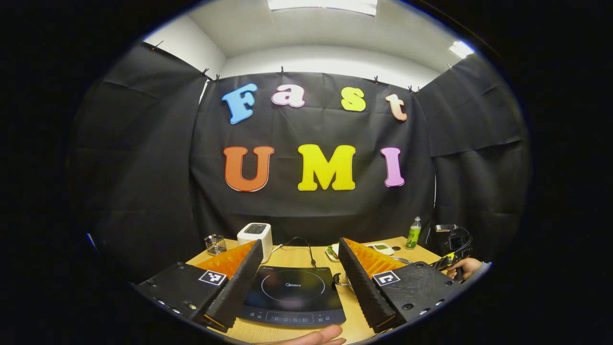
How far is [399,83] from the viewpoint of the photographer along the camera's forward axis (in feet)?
3.34

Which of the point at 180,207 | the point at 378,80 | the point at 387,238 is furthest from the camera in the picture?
the point at 378,80

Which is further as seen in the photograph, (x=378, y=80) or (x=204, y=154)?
(x=378, y=80)

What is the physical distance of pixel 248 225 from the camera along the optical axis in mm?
674

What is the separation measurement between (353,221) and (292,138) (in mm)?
669

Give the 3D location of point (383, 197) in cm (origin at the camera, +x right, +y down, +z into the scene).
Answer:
(48.1, 16.0, 84.0)

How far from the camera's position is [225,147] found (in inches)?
33.64

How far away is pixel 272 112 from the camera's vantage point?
90.3 centimetres

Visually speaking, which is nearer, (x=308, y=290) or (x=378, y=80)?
(x=308, y=290)

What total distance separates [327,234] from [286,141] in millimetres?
671

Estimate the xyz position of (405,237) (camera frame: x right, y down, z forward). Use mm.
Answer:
(680, 478, 781)

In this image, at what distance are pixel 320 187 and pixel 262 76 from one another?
105.0cm

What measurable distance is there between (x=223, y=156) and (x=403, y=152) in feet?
3.83

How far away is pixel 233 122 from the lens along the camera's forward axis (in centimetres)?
87.8

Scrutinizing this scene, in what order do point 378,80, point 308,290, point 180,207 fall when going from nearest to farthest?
point 308,290
point 180,207
point 378,80

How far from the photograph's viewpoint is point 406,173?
861 millimetres

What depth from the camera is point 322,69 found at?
1049 millimetres

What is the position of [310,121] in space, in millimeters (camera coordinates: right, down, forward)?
(37, -370, 896)

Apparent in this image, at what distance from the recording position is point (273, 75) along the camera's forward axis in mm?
950

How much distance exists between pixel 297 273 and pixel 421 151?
1.11m

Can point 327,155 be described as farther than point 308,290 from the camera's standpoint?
Yes

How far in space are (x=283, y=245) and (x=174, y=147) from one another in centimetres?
94.5

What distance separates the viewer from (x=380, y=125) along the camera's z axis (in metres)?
0.89
